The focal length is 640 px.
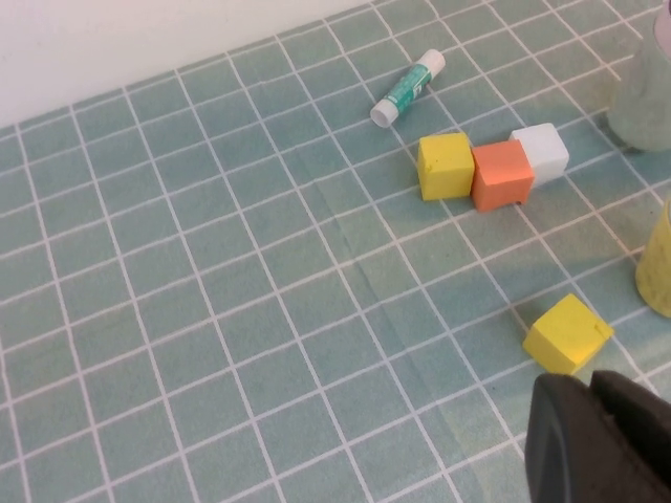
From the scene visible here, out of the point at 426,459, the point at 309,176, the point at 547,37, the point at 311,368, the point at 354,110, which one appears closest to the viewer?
the point at 426,459

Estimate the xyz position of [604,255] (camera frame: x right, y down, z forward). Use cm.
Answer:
(18.8, -0.2, 45.1)

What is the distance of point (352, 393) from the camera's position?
41.0cm

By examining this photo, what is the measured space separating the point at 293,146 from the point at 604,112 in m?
0.25

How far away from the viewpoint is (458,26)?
22.73 inches

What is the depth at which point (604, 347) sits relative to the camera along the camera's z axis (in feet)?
1.37

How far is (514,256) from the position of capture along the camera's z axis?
0.45 m

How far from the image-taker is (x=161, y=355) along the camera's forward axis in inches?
16.91

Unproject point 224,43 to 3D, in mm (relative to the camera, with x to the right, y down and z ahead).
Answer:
(-100, -191, 570)

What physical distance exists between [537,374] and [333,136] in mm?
242

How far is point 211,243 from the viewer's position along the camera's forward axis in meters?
0.47

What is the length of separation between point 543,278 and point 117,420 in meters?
0.30

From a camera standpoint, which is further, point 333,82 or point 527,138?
point 333,82

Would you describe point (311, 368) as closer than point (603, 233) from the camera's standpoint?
Yes

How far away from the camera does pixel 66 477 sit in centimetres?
39.2

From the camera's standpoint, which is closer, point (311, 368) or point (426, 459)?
point (426, 459)

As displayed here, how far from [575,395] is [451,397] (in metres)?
0.31

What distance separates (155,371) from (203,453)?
6.6 cm

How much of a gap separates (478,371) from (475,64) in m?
0.28

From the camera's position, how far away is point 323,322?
1.428 ft

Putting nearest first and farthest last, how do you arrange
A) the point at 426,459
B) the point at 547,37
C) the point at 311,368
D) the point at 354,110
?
the point at 426,459, the point at 311,368, the point at 354,110, the point at 547,37

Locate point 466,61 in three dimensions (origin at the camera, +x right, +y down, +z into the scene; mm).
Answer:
(112, -171, 556)

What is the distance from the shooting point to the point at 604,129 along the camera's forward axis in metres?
0.51
